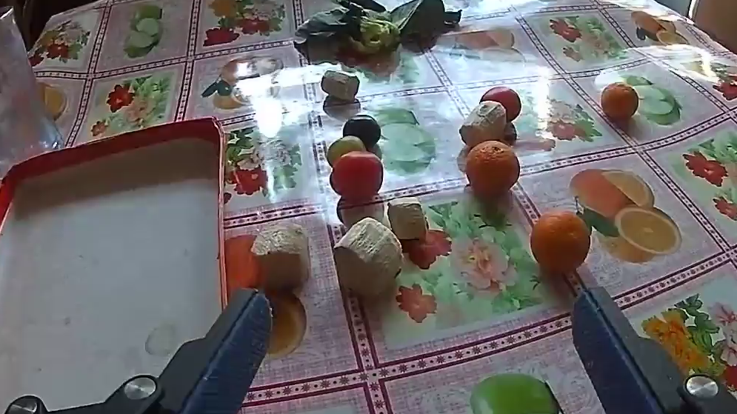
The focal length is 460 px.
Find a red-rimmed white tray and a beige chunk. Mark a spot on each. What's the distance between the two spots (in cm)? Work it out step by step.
Red-rimmed white tray: at (95, 266), depth ≈ 23.9 cm
Beige chunk: at (367, 252), depth ≈ 22.7 cm
Offset in the image plane ≈ 18.7 cm
Depth offset = 23.9 − 22.7 = 1.2 cm
Distance = √(offset in the image plane² + depth offset²) = √(18.7² + 1.2²) = 18.7 cm
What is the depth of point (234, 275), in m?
0.247
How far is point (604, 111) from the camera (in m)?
0.383
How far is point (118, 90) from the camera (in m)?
0.398
